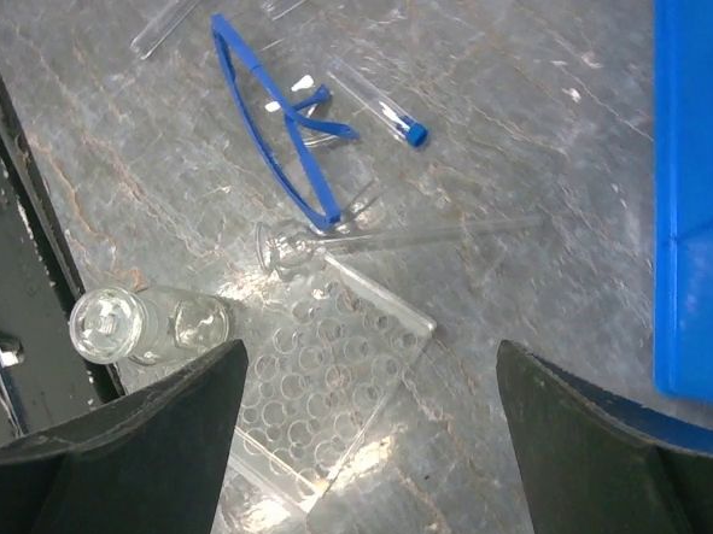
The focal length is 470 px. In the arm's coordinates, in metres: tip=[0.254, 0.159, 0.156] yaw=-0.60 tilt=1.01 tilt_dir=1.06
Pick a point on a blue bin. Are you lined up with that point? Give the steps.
Blue bin: pixel (709, 87)
Where the gripper would land if it went straight down: (403, 356)
Offset right in the image ~ 0.146 m
Offset up in the image ~ 0.119 m
Image right, in the arm's axes = (cos(yaw), sin(yaw)) = (cos(-0.60), sin(-0.60)) = (0.825, -0.565)
Image up, in the arm's axes = (-sin(yaw), cos(yaw)) = (0.565, 0.825)
Move = offset right * image right + offset up * image up = 0.146 * (0.825, -0.565) + 0.119 * (0.565, 0.825) = (0.188, 0.016) m
Goal = tip + move = (0.254, 0.159) + (0.188, 0.016) = (0.442, 0.175) m
Distance to move = sqrt(0.188**2 + 0.016**2) = 0.189 m
Lined up (within 0.02 m)? 0.189 >= 0.02, so no
